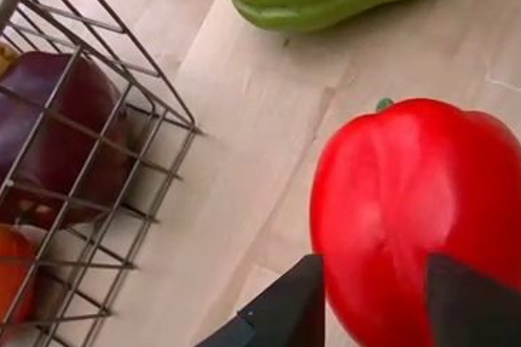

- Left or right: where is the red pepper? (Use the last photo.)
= right
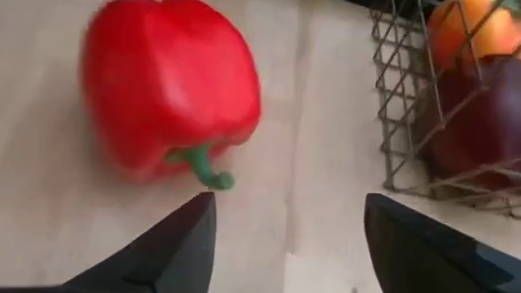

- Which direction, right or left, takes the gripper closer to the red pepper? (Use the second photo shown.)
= left
